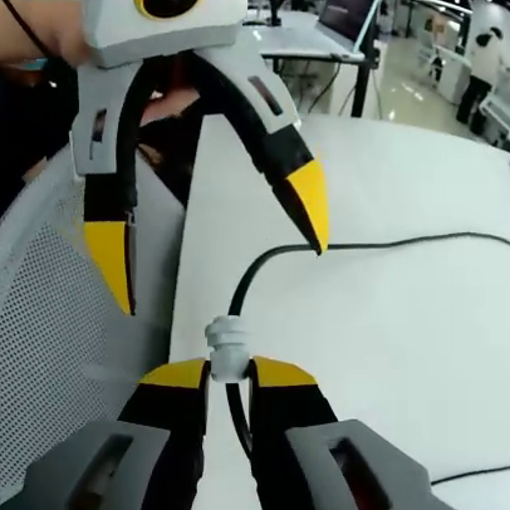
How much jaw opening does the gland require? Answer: Roughly 1.8 centimeters.
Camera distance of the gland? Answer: Roughly 11.5 centimeters.
